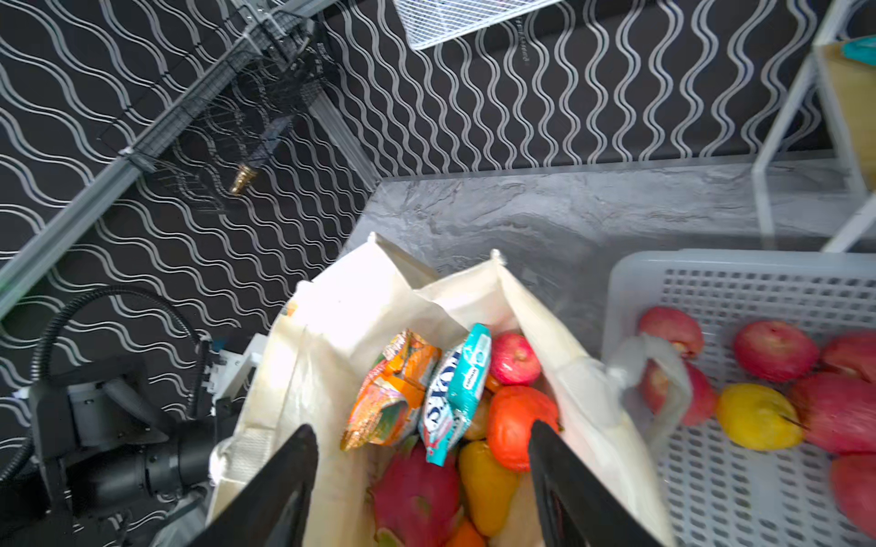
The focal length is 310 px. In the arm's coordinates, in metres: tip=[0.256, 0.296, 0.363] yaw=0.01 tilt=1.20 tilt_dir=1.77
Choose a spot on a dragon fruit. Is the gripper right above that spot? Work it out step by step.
Dragon fruit: at (412, 497)
Where the gripper would land: (557, 505)
Gap right in the image ~ -0.120 m
Gap up in the image ~ 0.004 m
Image right, in the arm's axes = (cos(yaw), sin(yaw)) = (cos(0.01), sin(0.01)) = (1.000, 0.010)
Image up, in the arm's axes = (-sin(yaw), cos(yaw)) = (-0.010, 1.000)
Move = gap right * image right + gap up * image up = -0.120 * (1.000, 0.010) + 0.004 * (-0.010, 1.000) = (-0.120, 0.003) m
Goal = tip + move = (0.256, 0.296) + (-0.120, 0.003) = (0.136, 0.299) m
Distance to move = sqrt((-0.120)**2 + 0.003**2) = 0.120 m
Lined up (within 0.02 m)? 0.120 >= 0.02, so no
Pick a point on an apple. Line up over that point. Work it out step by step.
Apple: at (514, 358)
Where the gripper would land: (557, 505)
Gap right in the image ~ -0.001 m
Gap up in the image ~ 0.120 m
Image right, in the arm's axes = (cos(yaw), sin(yaw)) = (cos(0.01), sin(0.01)) = (1.000, 0.010)
Image up, in the arm's axes = (-sin(yaw), cos(yaw)) = (-0.010, 1.000)
Move = gap right * image right + gap up * image up = -0.001 * (1.000, 0.010) + 0.120 * (-0.010, 1.000) = (-0.002, 0.120) m
Goal = tip + move = (0.256, 0.296) + (-0.002, 0.120) = (0.254, 0.416) m
Distance to move = sqrt((-0.002)**2 + 0.120**2) = 0.120 m
Lined up before the move (within 0.02 m)? 0.120 >= 0.02, so no
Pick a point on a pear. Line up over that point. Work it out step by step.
Pear: at (483, 482)
Where the gripper would land: (557, 505)
Gap right in the image ~ -0.061 m
Gap up in the image ~ 0.018 m
Image right, in the arm's axes = (cos(yaw), sin(yaw)) = (cos(0.01), sin(0.01)) = (1.000, 0.010)
Image up, in the arm's axes = (-sin(yaw), cos(yaw)) = (-0.010, 1.000)
Move = gap right * image right + gap up * image up = -0.061 * (1.000, 0.010) + 0.018 * (-0.010, 1.000) = (-0.061, 0.017) m
Goal = tip + move = (0.256, 0.296) + (-0.061, 0.017) = (0.195, 0.313) m
Distance to move = sqrt((-0.061)**2 + 0.017**2) = 0.063 m
Lined up before the move (within 0.02 m)? 0.063 >= 0.02, so no
